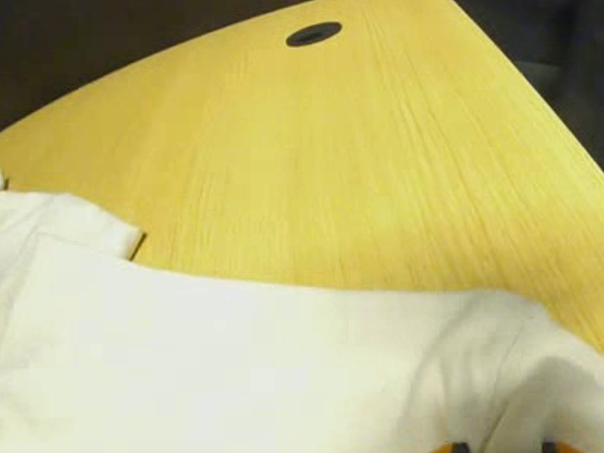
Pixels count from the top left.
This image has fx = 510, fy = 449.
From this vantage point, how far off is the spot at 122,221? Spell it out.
twelve inches

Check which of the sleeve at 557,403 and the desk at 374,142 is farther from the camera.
the desk

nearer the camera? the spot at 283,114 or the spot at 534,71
the spot at 283,114

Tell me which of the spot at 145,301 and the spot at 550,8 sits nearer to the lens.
the spot at 145,301

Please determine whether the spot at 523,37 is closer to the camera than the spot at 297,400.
no

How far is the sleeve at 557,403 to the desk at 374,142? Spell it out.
seven inches

